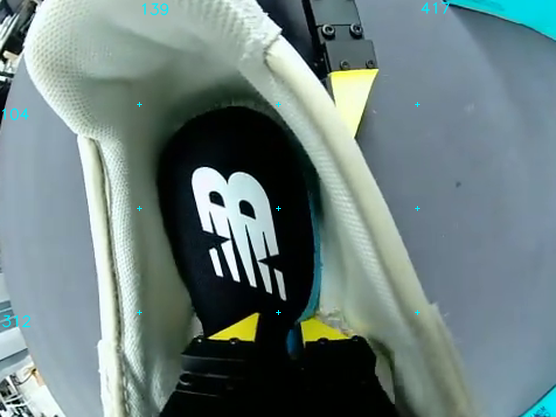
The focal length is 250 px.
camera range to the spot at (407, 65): 119 millimetres
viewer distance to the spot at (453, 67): 113 millimetres
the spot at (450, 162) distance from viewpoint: 115 millimetres
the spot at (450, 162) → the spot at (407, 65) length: 66 millimetres
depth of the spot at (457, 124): 114 millimetres
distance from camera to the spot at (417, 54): 118 millimetres
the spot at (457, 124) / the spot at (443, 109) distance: 13 millimetres
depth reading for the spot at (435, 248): 116 millimetres
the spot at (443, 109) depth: 116 millimetres
